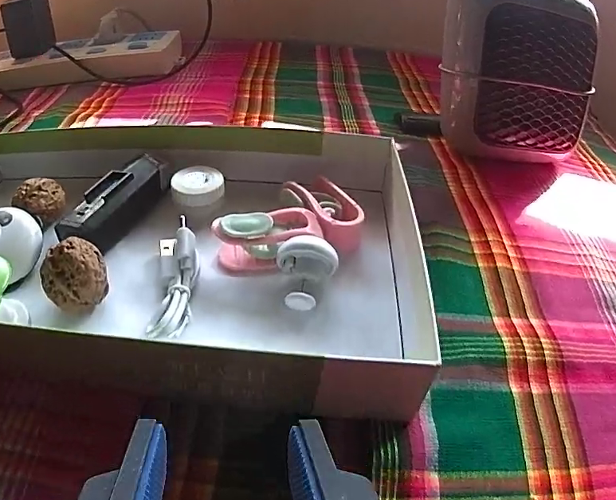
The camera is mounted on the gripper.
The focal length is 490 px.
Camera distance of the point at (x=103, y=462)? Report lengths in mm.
145 mm, roughly.
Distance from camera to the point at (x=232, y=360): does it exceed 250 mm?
No.
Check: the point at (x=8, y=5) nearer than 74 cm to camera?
Yes.
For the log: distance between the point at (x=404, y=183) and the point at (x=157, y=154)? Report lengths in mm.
About 135 mm.
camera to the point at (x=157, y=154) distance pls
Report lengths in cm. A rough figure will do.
Roughly 26 cm from the viewpoint.
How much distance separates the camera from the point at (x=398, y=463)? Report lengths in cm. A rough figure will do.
The camera is 16 cm from the point at (x=398, y=463).
